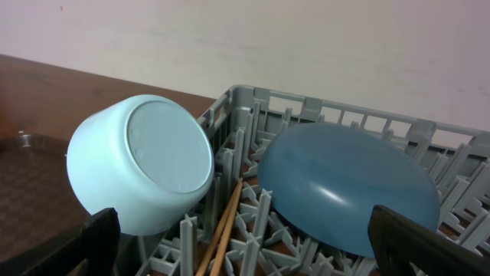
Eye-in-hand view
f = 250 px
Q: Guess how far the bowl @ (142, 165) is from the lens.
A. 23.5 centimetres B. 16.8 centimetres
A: B.
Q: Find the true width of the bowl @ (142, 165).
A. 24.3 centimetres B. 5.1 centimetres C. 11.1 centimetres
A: C.
